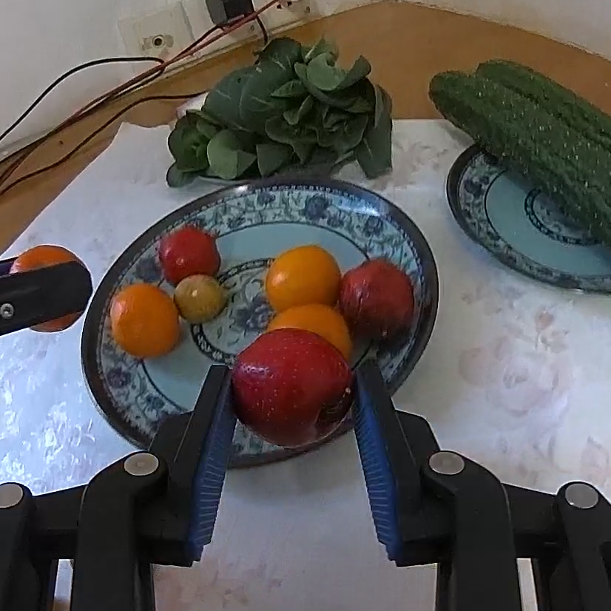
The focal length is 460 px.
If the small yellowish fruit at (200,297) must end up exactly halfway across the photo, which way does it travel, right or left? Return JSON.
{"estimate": "right"}

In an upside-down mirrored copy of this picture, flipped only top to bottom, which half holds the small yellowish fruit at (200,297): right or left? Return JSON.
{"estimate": "left"}

